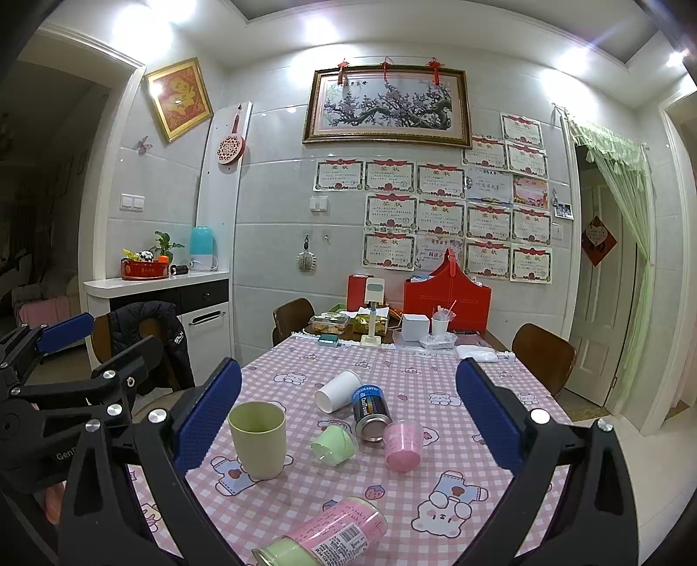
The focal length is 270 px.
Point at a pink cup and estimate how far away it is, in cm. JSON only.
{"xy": [404, 444], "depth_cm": 34.4}
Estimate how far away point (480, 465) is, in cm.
33.3
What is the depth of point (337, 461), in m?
0.340
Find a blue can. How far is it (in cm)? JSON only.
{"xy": [369, 412], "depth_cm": 42.0}
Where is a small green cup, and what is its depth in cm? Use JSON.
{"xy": [333, 444], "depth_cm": 34.8}
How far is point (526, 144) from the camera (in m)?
1.171
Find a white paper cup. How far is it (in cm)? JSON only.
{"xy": [336, 390], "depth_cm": 51.2}
